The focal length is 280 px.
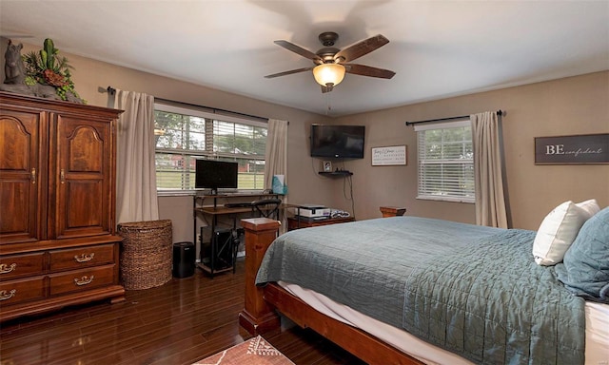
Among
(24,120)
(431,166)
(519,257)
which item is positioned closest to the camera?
(519,257)

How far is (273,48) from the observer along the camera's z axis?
2676mm

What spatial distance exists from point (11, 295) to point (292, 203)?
11.3ft

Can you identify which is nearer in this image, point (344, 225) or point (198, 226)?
point (344, 225)

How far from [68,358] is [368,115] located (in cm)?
482

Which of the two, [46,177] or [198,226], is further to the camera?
[198,226]

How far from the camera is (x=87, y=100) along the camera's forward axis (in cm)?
297

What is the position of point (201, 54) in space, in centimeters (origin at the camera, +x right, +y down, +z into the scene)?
(-105, -130, 284)

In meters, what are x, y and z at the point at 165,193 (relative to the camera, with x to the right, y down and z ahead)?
(-1.74, 0.14, 3.50)

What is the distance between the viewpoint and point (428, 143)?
4355mm

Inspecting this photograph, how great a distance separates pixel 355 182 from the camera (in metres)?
5.24

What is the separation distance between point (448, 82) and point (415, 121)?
3.25ft

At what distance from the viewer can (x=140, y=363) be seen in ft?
5.73

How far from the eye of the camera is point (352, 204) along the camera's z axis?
529cm

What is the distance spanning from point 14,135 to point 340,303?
281 centimetres

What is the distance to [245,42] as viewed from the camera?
256 centimetres

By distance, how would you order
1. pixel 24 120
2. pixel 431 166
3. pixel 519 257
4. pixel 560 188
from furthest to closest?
pixel 431 166 → pixel 560 188 → pixel 24 120 → pixel 519 257

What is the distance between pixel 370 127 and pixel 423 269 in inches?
156

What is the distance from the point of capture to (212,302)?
103 inches

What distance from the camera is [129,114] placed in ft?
10.4

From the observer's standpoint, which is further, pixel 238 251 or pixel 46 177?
pixel 238 251

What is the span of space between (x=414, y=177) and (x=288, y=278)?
10.7ft

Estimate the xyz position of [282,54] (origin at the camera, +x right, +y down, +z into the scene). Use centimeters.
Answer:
(-23, -129, 283)
